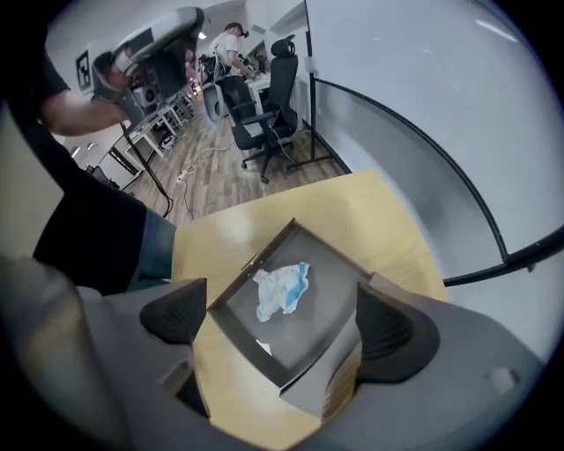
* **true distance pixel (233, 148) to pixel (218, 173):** 0.54 m
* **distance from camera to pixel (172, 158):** 2.24 m
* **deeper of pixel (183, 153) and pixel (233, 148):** Pixel (183, 153)
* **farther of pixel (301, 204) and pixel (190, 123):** Pixel (190, 123)
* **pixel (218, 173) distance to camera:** 1.61 m
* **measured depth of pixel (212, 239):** 0.31 m
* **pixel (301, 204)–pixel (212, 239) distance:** 0.24 m
